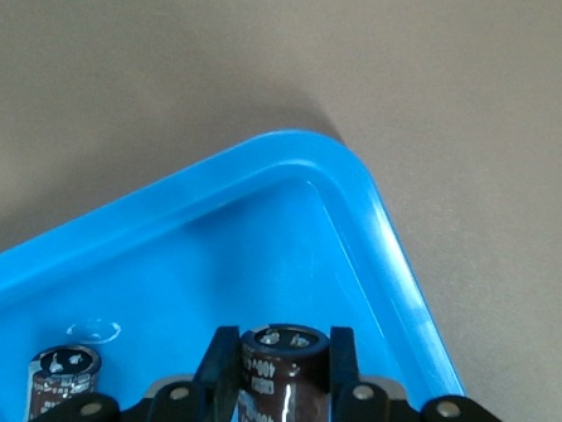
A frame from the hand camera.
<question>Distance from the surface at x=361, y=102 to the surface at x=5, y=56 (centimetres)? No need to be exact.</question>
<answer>16 centimetres</answer>
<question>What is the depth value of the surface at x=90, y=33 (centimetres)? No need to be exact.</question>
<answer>21 centimetres</answer>
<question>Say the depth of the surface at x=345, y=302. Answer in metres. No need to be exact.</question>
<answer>0.24 metres</answer>
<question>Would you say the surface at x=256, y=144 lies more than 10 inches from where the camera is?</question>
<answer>No</answer>
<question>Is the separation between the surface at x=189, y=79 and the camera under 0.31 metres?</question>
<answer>Yes</answer>
